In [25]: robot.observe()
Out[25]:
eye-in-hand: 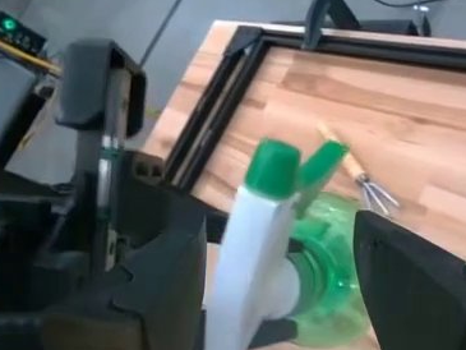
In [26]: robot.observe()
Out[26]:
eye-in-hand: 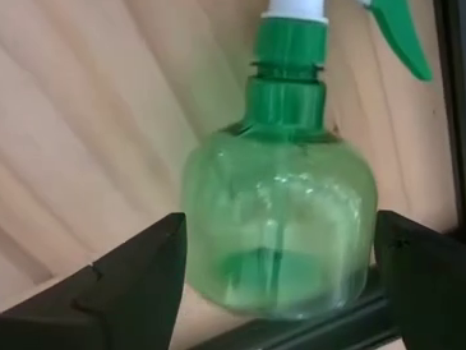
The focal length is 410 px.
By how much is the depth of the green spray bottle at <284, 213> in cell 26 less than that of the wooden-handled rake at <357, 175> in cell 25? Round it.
12 inches

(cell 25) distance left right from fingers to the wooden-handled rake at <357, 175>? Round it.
right: 5 inches

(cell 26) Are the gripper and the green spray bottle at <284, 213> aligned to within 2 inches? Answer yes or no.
yes

